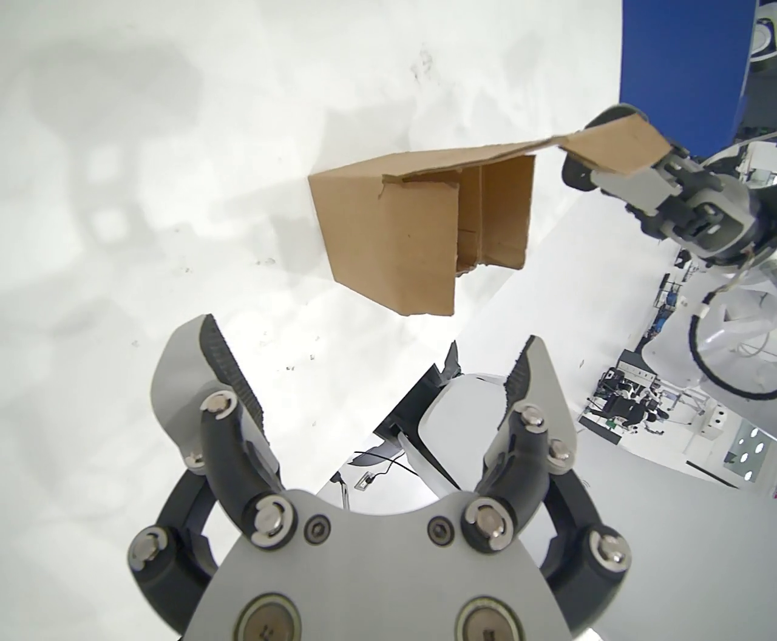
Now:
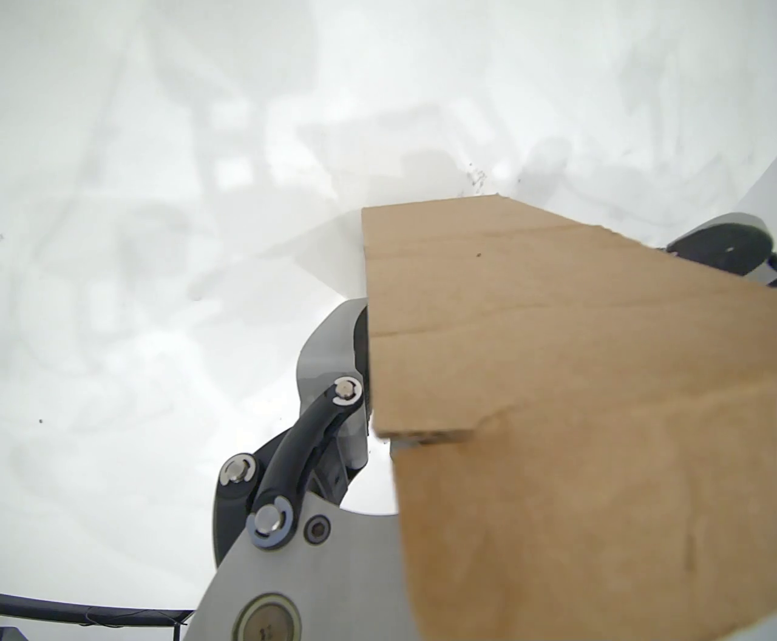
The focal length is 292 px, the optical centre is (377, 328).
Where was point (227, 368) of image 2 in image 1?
[132, 147]
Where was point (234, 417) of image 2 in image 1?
[117, 242]
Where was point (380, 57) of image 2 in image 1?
out of view
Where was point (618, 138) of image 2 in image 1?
[514, 91]
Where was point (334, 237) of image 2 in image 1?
[304, 36]
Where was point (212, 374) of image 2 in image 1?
[106, 149]
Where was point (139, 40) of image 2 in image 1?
out of view
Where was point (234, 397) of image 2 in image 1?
[128, 203]
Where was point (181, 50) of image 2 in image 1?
out of view
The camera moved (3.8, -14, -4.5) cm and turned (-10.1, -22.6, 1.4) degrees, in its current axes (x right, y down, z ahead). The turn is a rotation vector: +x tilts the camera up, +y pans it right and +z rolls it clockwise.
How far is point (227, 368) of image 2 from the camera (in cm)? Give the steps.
Match in image 1: (132, 147)
Lens distortion: too large to triangulate
Depth by eye ~ 19.8 cm
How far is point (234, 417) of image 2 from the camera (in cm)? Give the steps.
Match in image 1: (117, 242)
Lens distortion: too large to triangulate
Depth by eye ~ 22.1 cm
